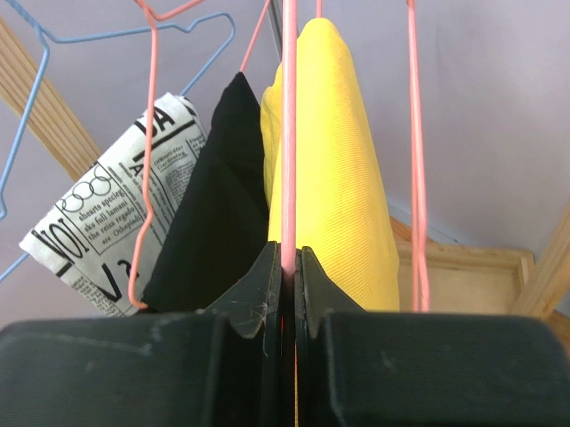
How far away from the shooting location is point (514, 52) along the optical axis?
0.397 metres

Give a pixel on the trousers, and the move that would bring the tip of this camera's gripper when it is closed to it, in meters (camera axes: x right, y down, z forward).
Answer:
(336, 169), offset (0.024, -0.038, 0.039)

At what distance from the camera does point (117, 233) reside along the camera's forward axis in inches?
16.24

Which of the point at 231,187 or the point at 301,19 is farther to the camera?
the point at 301,19

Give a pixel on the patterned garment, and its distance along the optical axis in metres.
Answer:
(108, 240), 0.410 metres

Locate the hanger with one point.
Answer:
(289, 134)

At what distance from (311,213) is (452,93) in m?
0.401

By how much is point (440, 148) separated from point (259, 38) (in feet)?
1.133

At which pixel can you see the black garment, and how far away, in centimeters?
(216, 196), 37.3 centimeters

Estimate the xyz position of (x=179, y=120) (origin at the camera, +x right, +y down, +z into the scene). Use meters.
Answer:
(-0.111, -0.098, 0.404)

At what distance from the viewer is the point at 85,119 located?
513 mm

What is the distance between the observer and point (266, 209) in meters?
0.405

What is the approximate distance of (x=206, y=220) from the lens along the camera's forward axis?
37.1 centimetres

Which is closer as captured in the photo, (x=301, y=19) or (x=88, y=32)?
(x=88, y=32)

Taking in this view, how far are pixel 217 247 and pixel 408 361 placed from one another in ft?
1.183

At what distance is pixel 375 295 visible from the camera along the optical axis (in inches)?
6.66

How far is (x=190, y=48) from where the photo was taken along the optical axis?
22.87 inches

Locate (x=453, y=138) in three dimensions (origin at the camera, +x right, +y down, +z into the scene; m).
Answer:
(0.237, -0.106, 0.532)

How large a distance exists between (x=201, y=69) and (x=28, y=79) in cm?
27.7

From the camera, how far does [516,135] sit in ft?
1.493

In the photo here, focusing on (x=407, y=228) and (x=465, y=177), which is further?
(x=407, y=228)
